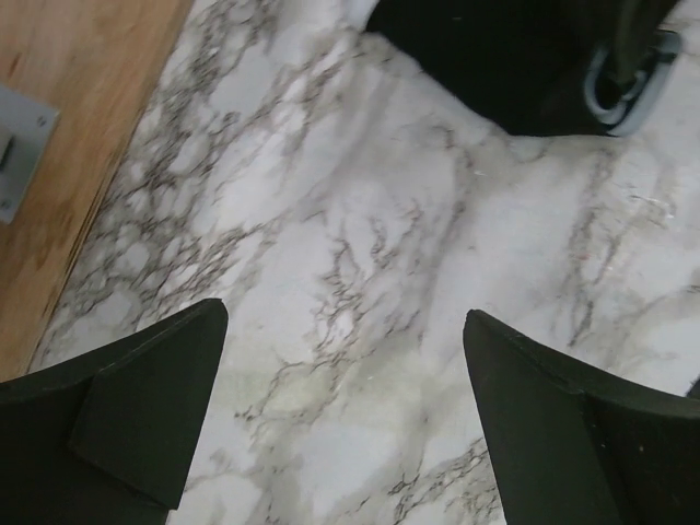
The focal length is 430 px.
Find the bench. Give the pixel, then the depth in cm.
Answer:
(361, 219), 29.8 cm

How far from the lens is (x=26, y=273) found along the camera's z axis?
342 millimetres

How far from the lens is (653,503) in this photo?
0.057 m

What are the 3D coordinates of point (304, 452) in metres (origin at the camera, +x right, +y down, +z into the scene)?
(-0.033, 0.128, 0.296)

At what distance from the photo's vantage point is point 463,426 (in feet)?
0.900

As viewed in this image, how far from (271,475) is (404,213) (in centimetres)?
20.5

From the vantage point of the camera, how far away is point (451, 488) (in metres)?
0.273

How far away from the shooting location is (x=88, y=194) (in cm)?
33.5

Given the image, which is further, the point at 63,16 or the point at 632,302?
the point at 63,16

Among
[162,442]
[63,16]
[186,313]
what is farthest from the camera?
[63,16]

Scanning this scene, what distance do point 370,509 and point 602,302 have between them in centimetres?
20.0

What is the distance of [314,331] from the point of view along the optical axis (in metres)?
0.300

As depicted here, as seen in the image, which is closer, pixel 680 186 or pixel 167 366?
pixel 167 366

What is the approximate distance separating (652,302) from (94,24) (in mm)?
456

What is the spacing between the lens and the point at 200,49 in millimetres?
335

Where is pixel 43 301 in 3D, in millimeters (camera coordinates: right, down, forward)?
(-247, 27, 338)

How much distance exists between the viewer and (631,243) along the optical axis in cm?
26.0

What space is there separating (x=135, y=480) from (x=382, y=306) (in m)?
0.210
